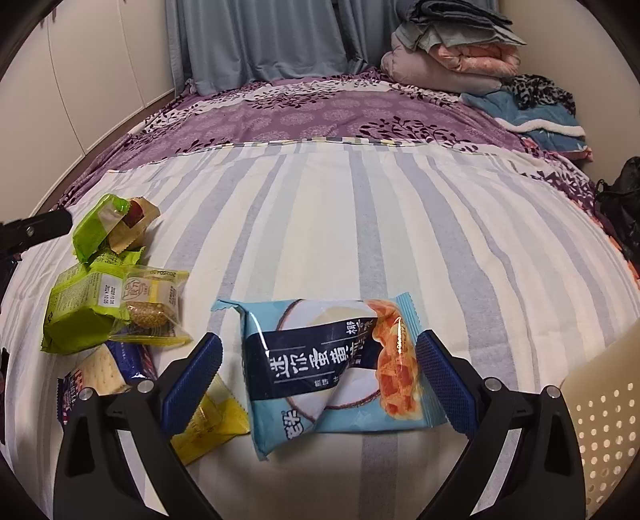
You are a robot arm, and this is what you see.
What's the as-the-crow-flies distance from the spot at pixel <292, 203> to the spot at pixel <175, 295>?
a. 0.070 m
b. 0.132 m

b

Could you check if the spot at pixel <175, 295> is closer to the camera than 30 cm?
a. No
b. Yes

b

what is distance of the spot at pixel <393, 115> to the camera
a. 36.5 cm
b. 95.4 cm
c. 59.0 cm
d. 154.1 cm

c

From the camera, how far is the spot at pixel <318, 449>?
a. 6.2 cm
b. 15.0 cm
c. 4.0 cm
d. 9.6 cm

d

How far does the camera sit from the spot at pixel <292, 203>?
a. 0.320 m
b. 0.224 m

b

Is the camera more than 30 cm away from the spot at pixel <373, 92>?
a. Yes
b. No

a

